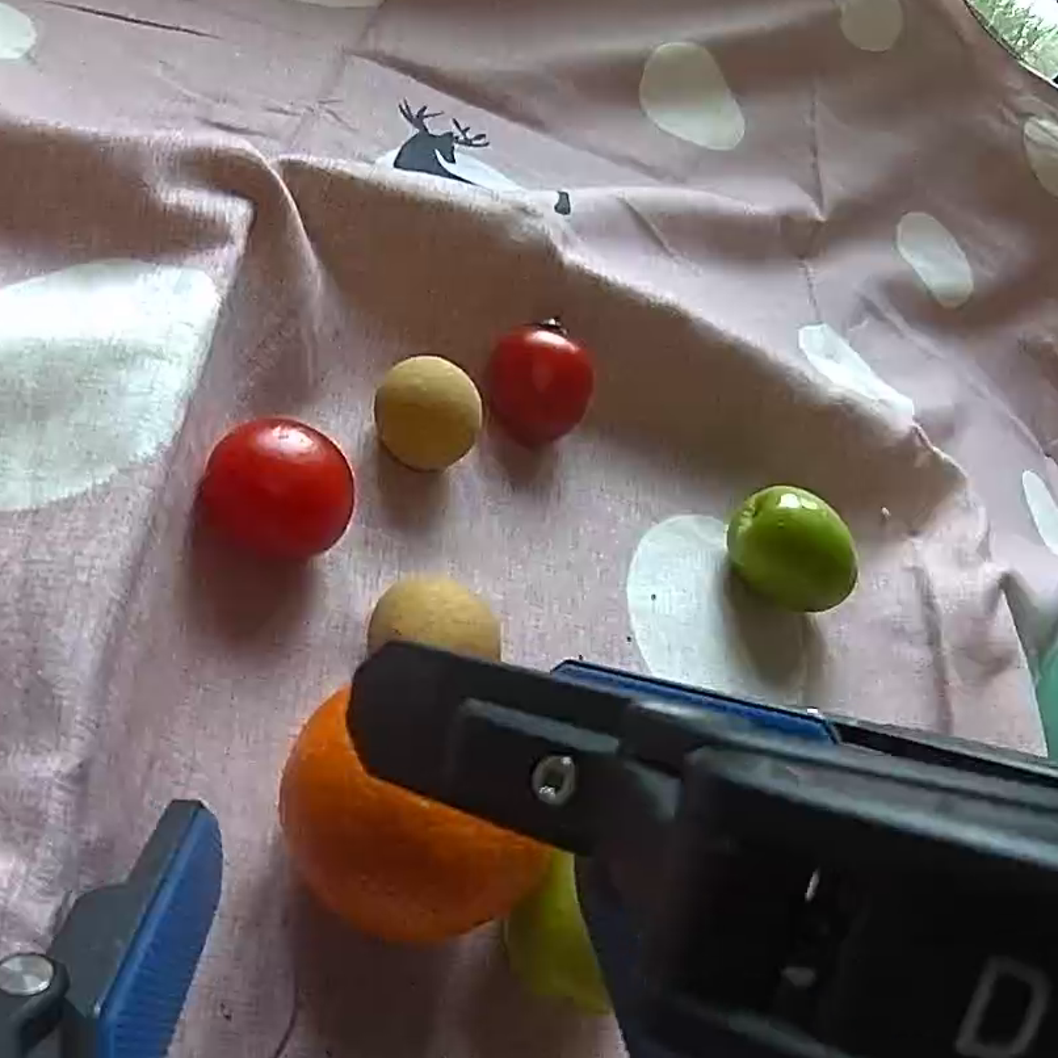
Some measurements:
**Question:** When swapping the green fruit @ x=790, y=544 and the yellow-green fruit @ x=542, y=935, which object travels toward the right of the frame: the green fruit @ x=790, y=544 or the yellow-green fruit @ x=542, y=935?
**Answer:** the yellow-green fruit

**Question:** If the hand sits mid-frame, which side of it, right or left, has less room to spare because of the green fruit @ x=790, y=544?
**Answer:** right

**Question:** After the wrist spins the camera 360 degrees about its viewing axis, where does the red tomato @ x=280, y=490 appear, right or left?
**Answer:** left

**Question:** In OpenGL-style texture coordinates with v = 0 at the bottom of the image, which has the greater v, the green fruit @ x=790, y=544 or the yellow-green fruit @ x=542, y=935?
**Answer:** the green fruit

